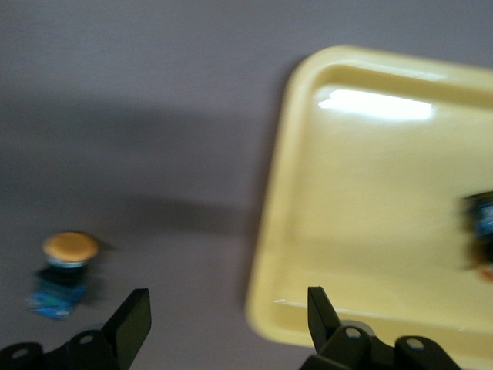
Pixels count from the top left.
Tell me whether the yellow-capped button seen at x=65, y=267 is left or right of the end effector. left
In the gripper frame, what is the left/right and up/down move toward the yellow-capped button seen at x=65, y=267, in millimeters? left: 154 / down: 25
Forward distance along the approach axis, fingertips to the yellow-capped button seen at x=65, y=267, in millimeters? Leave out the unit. 103
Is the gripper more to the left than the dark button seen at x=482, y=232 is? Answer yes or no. Yes.
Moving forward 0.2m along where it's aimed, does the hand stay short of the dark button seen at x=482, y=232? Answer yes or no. No.
